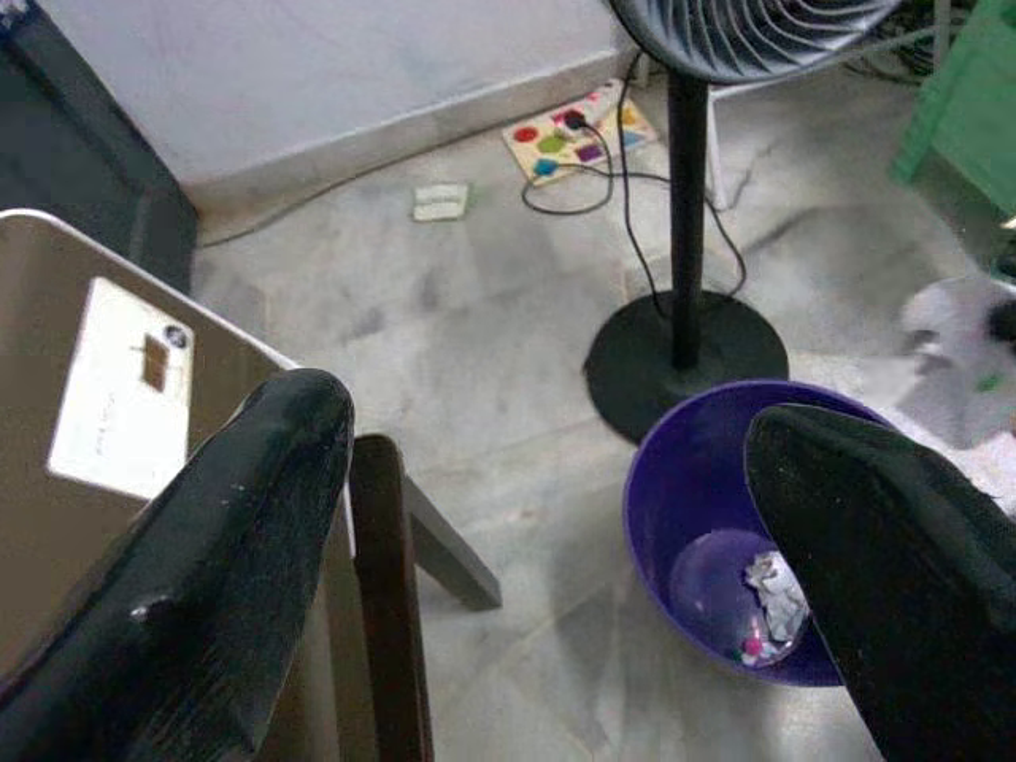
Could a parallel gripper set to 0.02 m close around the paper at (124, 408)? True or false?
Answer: False.
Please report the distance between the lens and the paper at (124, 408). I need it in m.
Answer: 0.262 m.
